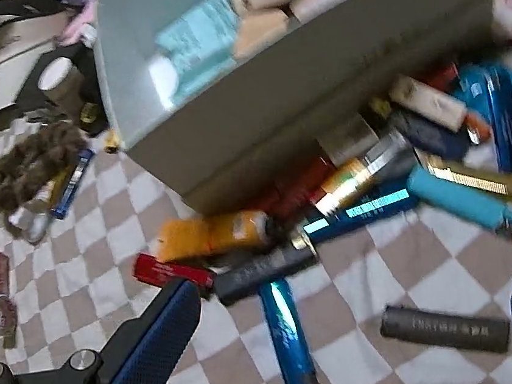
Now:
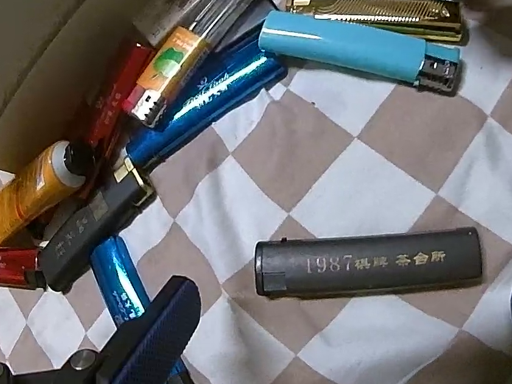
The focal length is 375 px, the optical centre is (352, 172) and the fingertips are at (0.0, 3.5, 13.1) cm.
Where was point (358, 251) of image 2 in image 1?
[442, 320]
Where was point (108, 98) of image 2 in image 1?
[293, 189]
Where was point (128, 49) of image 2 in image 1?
[312, 158]
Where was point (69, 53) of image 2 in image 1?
[271, 151]
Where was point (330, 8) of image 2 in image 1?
[453, 169]
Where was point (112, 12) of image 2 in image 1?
[307, 133]
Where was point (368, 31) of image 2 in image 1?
[473, 193]
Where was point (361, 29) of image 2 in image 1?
[469, 191]
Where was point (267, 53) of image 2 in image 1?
[410, 193]
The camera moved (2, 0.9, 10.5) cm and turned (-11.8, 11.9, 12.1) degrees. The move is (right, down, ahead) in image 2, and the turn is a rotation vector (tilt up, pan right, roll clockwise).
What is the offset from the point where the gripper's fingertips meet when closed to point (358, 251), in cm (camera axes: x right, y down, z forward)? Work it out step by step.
Match in image 1: (442, 320)
Lens distortion: too large to triangulate
Estimated depth ~ 12.6 cm
Right of the camera = (x - centre x) * depth / focal length = (358 - 352) * 12.6 / 375 = 0.2 cm
Down from the camera = (y - centre y) * depth / focal length = (251 - 172) * 12.6 / 375 = 2.7 cm
From the fingertips = (right, down, depth) - fingertips = (0.2, 2.7, 12.6) - (0.0, 3.5, 13.1) = (0.2, -0.8, -0.5) cm
Is that point where the fingertips would close? yes
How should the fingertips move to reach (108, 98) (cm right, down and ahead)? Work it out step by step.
Match in image 1: (293, 189)
Lens distortion: too large to triangulate
Estimated depth ~ 14.6 cm
Right of the camera ~ -11.4 cm
Down from the camera ~ -3.4 cm
From the fingertips = (right, down, depth) - fingertips = (-11.4, -3.4, 14.6) - (0.0, 3.5, 13.1) = (-11.4, -6.9, 1.5) cm
Is that point where the fingertips would close? no
